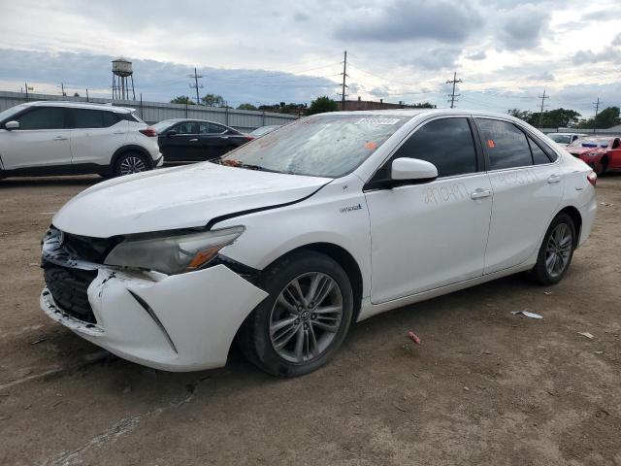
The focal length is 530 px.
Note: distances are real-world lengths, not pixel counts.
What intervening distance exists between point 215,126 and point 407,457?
14226 millimetres

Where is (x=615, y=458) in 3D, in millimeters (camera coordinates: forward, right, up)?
(2506, 1453, -1074)

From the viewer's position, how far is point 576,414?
288 centimetres

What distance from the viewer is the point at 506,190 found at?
13.7 feet

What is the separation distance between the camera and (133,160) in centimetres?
1102

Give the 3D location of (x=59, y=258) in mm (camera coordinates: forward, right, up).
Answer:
(2977, -1418, -145)

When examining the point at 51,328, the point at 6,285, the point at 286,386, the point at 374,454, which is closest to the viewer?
the point at 374,454

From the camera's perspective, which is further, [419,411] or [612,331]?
[612,331]

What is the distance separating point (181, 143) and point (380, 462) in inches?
530

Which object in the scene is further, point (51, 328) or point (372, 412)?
point (51, 328)

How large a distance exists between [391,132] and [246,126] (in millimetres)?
31886

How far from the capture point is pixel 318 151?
370cm

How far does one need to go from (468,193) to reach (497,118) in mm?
1006

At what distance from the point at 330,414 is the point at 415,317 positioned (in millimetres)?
1571

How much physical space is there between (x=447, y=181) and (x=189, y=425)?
2394 mm

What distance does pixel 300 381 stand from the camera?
3.11m

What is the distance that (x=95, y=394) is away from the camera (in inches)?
114

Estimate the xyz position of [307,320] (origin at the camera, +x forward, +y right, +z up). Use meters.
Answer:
(3.12, -0.02, -0.52)

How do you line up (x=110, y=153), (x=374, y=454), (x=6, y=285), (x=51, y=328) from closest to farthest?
(x=374, y=454) < (x=51, y=328) < (x=6, y=285) < (x=110, y=153)

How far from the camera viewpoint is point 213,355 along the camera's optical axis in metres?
2.76

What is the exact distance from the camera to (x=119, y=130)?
10812 millimetres

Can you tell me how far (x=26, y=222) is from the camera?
23.5 ft

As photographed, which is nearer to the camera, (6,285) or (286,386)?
(286,386)
